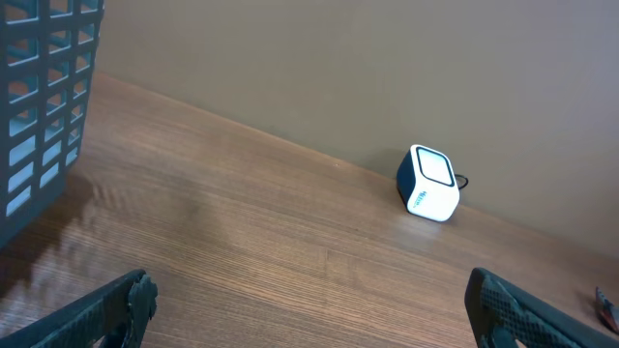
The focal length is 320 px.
Measured at the fingertips, my distance to the blue basket @ x=48, y=27 is 0.218 metres.
